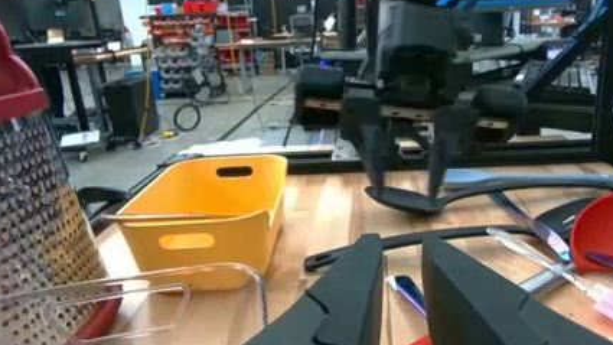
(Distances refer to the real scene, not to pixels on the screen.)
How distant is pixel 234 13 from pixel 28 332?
14.553 ft

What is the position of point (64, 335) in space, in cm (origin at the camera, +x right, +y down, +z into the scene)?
(-17.3, 11.7, 35.5)

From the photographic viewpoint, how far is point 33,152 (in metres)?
0.346

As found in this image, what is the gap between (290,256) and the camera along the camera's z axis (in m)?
0.473

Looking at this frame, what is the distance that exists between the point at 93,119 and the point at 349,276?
409.8 centimetres

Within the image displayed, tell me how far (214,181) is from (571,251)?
0.394m

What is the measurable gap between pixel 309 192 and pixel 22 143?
13.27 inches

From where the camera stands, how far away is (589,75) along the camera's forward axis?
27.41 inches

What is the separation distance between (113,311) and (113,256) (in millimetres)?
107

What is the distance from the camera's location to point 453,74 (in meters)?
0.346

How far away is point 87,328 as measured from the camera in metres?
0.371

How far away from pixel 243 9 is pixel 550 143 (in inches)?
164.89

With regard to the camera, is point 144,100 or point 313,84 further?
point 144,100

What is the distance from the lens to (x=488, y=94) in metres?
0.367

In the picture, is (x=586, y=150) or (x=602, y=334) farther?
(x=586, y=150)

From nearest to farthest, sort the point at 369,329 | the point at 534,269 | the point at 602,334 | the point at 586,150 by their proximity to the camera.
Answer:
the point at 369,329 < the point at 602,334 < the point at 534,269 < the point at 586,150

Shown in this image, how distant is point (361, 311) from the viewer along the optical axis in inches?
2.72

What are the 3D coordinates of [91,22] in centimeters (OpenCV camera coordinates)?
(-166.9, -117.8, 385.4)

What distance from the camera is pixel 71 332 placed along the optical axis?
0.359 metres

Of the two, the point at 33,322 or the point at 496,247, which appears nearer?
the point at 33,322

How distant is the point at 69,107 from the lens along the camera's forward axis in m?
3.768

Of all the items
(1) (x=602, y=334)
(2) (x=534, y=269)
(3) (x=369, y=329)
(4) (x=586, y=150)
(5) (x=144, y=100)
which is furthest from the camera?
(5) (x=144, y=100)

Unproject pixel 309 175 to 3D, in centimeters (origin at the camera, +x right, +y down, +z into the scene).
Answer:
(0.6, 0.4, 66.7)
